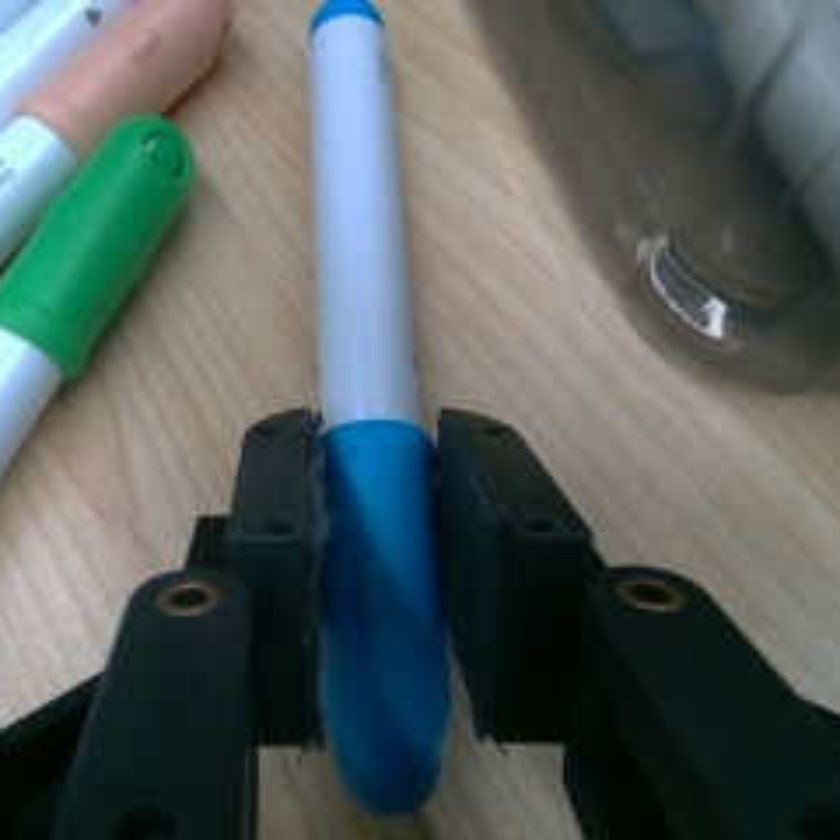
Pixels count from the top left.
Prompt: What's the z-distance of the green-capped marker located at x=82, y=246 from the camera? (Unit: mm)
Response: 116 mm

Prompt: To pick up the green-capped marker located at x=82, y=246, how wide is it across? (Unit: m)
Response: 0.017 m

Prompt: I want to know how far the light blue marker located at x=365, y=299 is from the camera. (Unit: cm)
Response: 9.9 cm

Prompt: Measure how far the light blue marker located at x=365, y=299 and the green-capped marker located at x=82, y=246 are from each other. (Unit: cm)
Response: 4.7 cm

